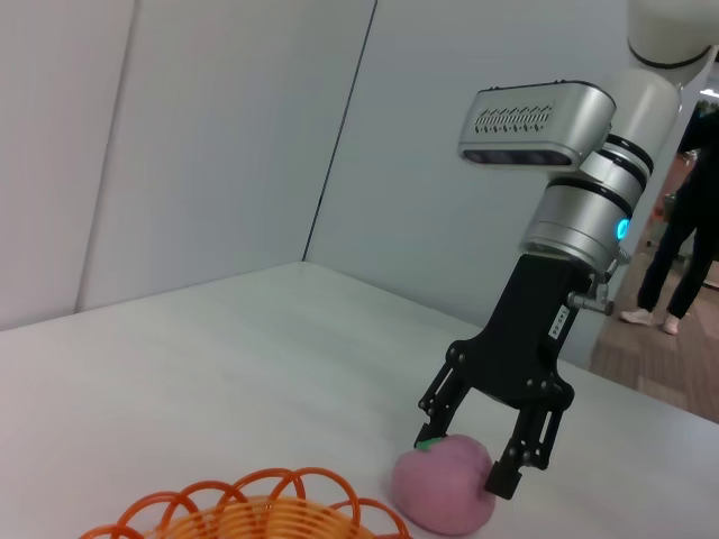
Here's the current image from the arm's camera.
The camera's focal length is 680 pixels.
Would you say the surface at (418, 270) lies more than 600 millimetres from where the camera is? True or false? true
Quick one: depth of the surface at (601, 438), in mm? 626
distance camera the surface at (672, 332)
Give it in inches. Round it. 136
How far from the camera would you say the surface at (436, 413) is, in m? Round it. 0.44
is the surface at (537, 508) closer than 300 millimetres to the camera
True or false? false
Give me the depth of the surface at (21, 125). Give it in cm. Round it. 45
